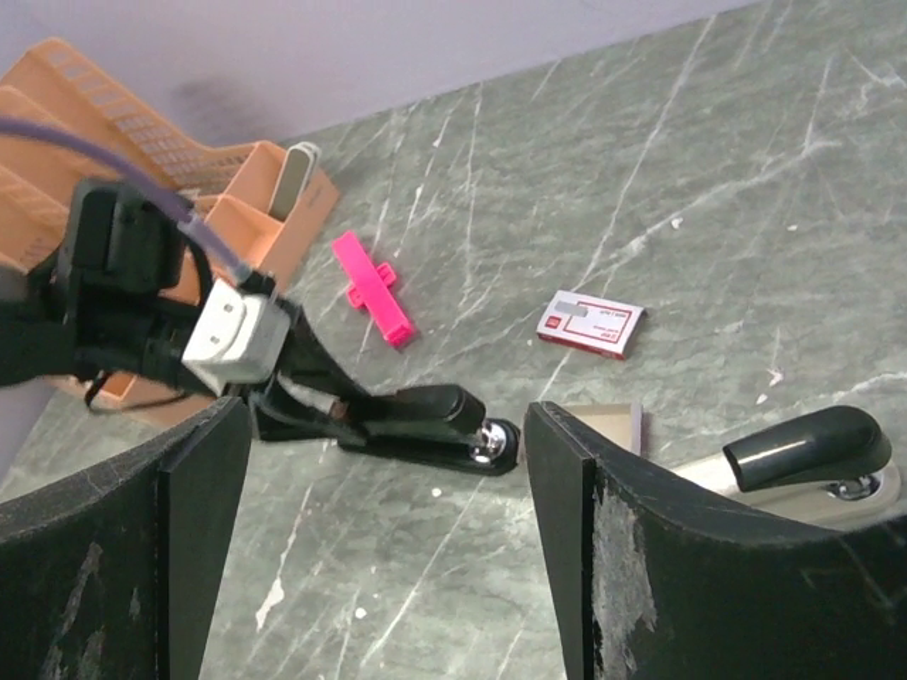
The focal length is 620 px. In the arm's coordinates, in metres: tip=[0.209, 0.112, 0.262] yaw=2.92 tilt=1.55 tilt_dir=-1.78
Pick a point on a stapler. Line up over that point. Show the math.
Stapler: pixel (811, 471)
Going straight down, the gripper lands at: (634, 639)
Gap right in the image ≈ 0.103 m
Gap up in the image ≈ 0.049 m
Image right, in the arm's axes = (cos(yaw), sin(yaw)) = (cos(2.92), sin(2.92)) = (-0.976, 0.220)
Image up, in the arm's axes = (-sin(yaw), cos(yaw)) = (-0.220, -0.976)
Move = gap right × image right + gap up × image up = 0.103 × (-0.976, 0.220) + 0.049 × (-0.220, -0.976) = (-0.111, -0.025) m
Goal = tip + move = (0.209, 0.112) + (-0.111, -0.025) = (0.098, 0.087) m
Distance to move = √((-0.111)² + (-0.025)²) = 0.114 m
Already lined up (within 0.02 m)? 0.114 ≥ 0.02, so no
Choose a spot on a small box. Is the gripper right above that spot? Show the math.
Small box: pixel (588, 325)
Going straight down, the gripper lands at: (634, 639)
Gap right in the image ≈ 0.015 m, ignoring height (the point only appears left of the landing spot because of the viewpoint)
Gap up in the image ≈ 0.200 m
Image right, in the arm's axes = (cos(yaw), sin(yaw)) = (cos(2.92), sin(2.92)) = (-0.976, 0.220)
Image up, in the arm's axes = (-sin(yaw), cos(yaw)) = (-0.220, -0.976)
Move = gap right × image right + gap up × image up = 0.015 × (-0.976, 0.220) + 0.200 × (-0.220, -0.976) = (-0.059, -0.192) m
Goal = tip + move = (0.209, 0.112) + (-0.059, -0.192) = (0.150, -0.080) m
Distance to move = √((-0.059)² + (-0.192)²) = 0.201 m
Lined up (within 0.02 m)? 0.201 ≥ 0.02, so no
